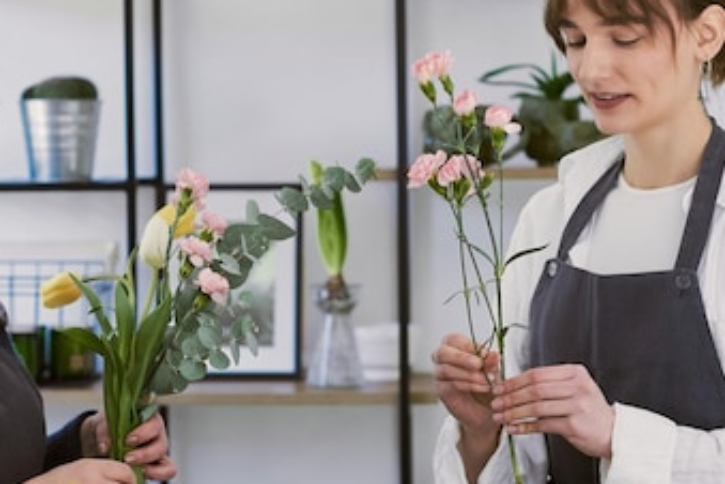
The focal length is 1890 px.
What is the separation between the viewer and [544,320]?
2658mm

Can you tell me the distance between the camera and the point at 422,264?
172 inches

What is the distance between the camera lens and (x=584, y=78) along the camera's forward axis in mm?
2503

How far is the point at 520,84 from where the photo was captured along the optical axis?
13.4 ft

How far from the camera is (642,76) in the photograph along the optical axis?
2.51 m

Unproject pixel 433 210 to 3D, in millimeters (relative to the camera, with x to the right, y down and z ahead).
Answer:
(163, -72, 4383)

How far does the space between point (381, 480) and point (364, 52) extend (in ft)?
3.26

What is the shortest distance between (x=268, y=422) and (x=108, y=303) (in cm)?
51

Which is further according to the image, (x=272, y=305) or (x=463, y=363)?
(x=272, y=305)

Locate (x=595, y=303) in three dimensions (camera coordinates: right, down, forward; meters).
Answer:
(0.32, 0.08, 2.58)

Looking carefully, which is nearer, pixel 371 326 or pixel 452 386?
pixel 452 386

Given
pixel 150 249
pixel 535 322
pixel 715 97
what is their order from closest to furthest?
pixel 150 249 < pixel 535 322 < pixel 715 97

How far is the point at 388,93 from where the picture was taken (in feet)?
14.3

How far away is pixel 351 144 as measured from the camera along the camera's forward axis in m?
4.36

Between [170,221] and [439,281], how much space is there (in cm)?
214

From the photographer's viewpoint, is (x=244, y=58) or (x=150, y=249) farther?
(x=244, y=58)

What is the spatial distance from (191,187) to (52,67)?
7.36ft

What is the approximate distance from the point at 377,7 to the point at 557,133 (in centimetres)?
63

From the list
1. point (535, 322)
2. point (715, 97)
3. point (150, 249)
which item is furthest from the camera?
point (715, 97)

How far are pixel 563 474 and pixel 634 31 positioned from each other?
0.60 metres

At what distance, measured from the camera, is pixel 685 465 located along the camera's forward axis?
232cm

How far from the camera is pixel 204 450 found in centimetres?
441

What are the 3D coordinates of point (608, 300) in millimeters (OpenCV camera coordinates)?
(331, 79, 2565)
